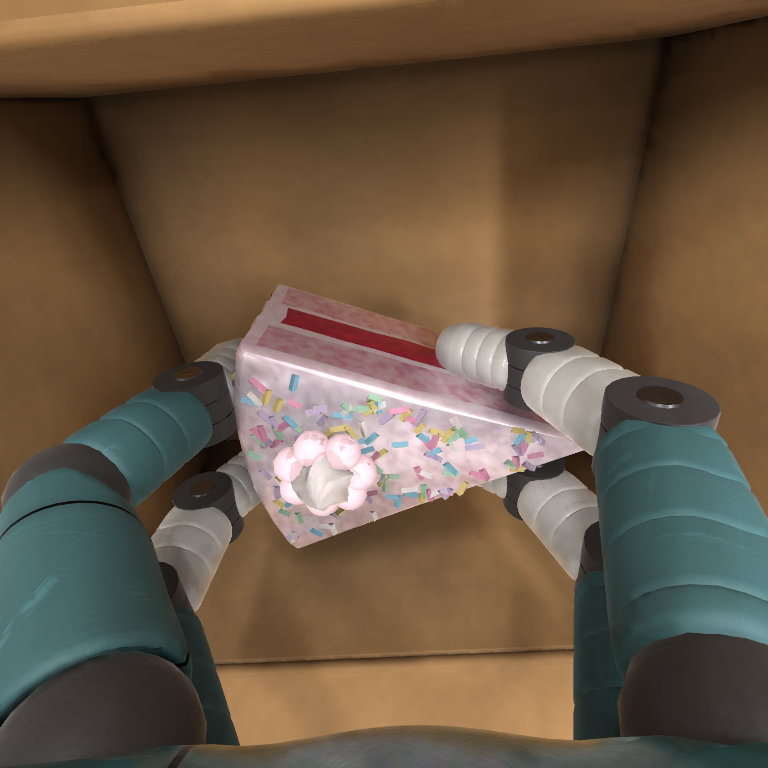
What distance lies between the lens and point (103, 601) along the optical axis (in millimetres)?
48

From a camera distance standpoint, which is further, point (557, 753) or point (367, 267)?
point (367, 267)

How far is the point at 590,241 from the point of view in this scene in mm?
174

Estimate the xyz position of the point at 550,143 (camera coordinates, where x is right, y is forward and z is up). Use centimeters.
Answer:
(5.9, 15.5, 8.5)

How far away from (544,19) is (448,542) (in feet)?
0.503

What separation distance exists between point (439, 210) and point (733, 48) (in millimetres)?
90

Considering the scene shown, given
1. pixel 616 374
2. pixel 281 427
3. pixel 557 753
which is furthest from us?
pixel 281 427

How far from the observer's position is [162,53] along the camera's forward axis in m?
0.067

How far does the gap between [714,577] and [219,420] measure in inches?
3.74

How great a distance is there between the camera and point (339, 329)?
0.123m

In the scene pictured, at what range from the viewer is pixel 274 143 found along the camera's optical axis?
155mm

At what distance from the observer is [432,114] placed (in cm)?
15.0

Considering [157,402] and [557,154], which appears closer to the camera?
[157,402]

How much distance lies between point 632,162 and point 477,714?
0.190m

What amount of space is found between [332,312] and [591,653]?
0.336 ft

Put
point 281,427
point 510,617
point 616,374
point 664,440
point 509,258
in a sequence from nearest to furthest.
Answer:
point 664,440 → point 616,374 → point 281,427 → point 510,617 → point 509,258

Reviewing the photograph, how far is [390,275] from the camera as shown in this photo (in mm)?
181

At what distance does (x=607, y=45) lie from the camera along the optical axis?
0.459ft

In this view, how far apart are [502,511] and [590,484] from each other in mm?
41

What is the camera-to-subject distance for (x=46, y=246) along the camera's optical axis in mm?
127

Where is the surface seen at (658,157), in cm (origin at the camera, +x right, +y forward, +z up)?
(9.3, 14.8, 7.7)

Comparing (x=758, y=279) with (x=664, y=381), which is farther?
(x=758, y=279)

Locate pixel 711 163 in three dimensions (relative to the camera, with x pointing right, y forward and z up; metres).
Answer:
(0.093, 0.124, 0.062)
